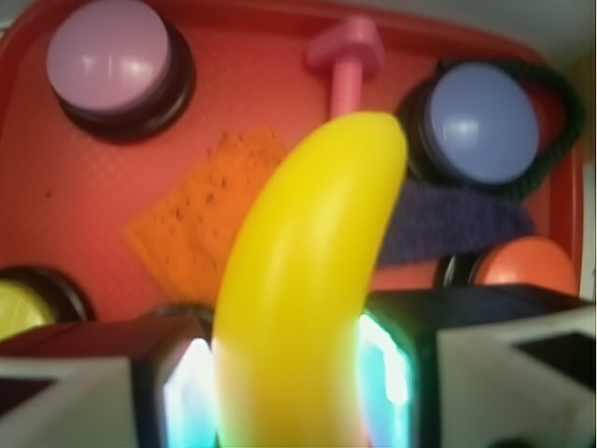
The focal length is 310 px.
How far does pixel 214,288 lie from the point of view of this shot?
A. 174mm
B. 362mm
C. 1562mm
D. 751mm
A
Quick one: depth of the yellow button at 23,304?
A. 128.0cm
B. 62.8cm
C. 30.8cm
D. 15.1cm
D
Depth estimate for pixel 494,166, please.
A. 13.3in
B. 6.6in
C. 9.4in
B
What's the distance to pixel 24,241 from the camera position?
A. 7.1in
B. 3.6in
A
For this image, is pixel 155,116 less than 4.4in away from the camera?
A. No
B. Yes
A
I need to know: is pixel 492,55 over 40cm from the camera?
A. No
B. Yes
A
